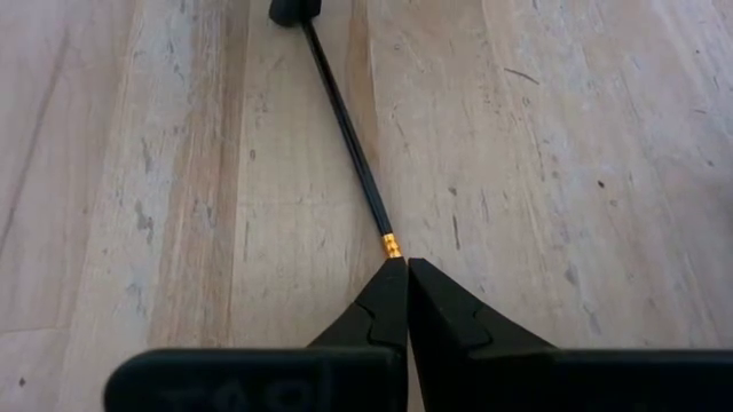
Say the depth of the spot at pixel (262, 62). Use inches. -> About 5.4 in from the camera.
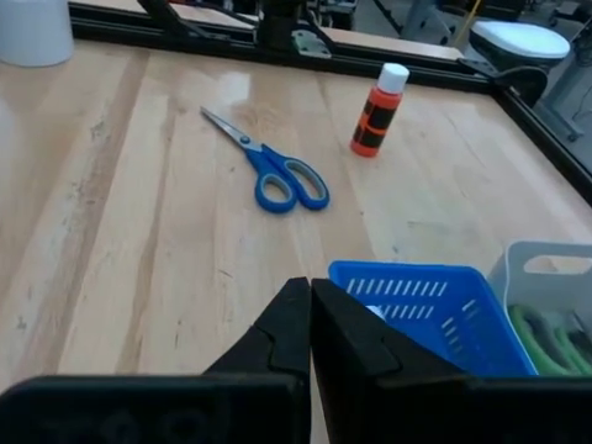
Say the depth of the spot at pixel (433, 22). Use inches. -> About 141.7 in from the camera.
